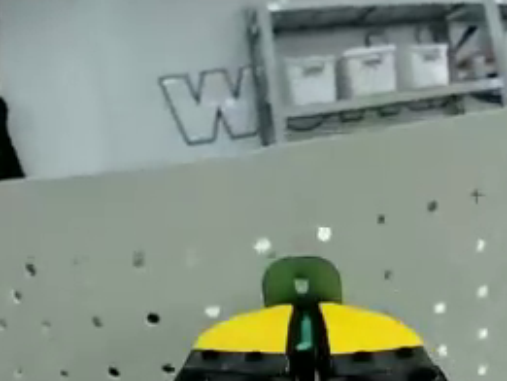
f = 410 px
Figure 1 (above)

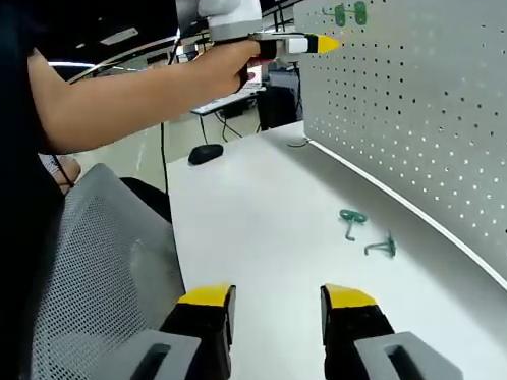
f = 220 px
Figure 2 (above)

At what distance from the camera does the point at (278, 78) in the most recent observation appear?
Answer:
~258.6 cm
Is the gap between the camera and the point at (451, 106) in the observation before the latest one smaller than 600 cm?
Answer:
Yes
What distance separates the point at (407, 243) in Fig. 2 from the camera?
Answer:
~24.6 cm
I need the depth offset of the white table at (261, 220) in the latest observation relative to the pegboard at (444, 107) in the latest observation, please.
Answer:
~17.0 cm
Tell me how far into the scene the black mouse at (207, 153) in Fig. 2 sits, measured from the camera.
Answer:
~56.0 cm
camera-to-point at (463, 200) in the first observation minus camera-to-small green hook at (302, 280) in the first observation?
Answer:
~5.1 cm
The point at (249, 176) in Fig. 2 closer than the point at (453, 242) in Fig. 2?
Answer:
No
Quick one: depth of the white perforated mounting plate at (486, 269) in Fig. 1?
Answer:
~18.1 cm
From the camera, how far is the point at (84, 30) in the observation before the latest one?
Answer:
~235.4 cm
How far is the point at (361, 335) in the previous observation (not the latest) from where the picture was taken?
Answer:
~9.1 cm
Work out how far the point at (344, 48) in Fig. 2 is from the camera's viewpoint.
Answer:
~30.3 cm
